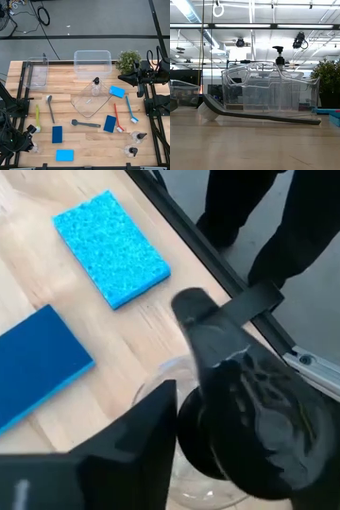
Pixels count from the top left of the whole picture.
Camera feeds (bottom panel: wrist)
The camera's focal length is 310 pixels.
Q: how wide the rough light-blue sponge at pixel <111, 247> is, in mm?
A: 62 mm
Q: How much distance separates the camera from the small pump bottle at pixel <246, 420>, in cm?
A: 6.3 cm
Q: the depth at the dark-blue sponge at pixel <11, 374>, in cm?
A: 24.1 cm
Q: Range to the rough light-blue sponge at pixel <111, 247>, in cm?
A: 27.8 cm
